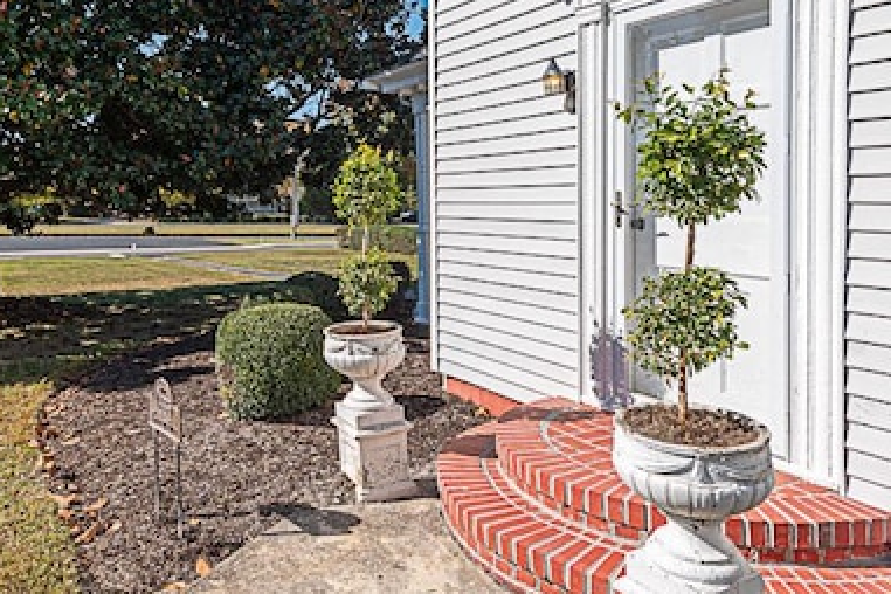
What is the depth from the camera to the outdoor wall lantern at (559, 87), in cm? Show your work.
Edges: (550, 57), (574, 114)
Physical size across the line of sight ≈ 36.3 cm
Apparent size = √((574 − 550)² + (114 − 57)²) = 62 px
Focal length ≈ 790 px
Depth = focal length × physical size ÷ apparent size = 790 × 36.3 ÷ 62 = 462.5 cm
